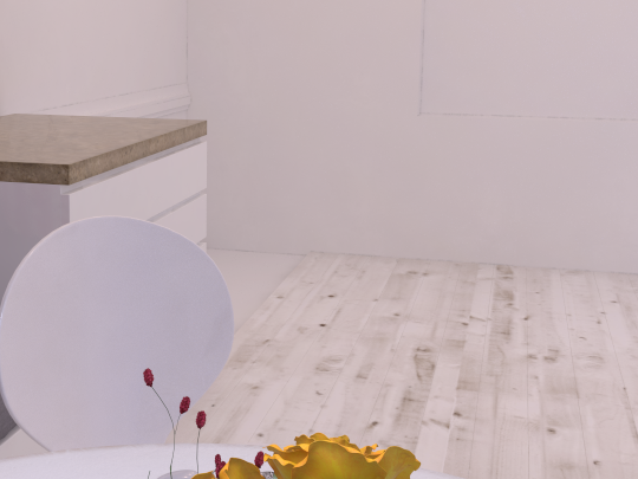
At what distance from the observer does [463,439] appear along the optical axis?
3.01 m

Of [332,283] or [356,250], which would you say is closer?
[332,283]

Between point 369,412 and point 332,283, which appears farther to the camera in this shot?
point 332,283

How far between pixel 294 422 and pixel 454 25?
2622 millimetres

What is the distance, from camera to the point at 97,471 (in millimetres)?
1230

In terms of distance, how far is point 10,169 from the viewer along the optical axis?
223cm

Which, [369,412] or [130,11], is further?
[130,11]

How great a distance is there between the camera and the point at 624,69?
16.3 feet

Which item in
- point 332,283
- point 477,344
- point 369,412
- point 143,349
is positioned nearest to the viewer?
point 143,349

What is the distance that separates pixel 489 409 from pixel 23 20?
1953 millimetres

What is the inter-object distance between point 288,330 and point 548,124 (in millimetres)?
1759

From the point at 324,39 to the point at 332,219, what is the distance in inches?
34.7

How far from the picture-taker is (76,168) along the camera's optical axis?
7.36 feet

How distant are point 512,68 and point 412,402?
2298mm

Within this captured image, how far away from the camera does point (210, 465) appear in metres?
1.26

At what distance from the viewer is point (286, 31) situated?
5.07m

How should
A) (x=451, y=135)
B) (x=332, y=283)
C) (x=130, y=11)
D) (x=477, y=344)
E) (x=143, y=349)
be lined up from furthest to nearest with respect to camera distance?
(x=451, y=135) → (x=332, y=283) → (x=130, y=11) → (x=477, y=344) → (x=143, y=349)

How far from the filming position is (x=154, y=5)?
4.67m

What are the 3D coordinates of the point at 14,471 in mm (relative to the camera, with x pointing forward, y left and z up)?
(1219, 357, -273)

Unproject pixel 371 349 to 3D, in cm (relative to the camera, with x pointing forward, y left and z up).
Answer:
(377, -18, -39)

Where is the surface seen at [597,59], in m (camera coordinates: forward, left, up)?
(4.98, -1.28, 0.84)

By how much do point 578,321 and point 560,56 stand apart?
4.65 ft

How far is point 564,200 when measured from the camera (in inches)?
197
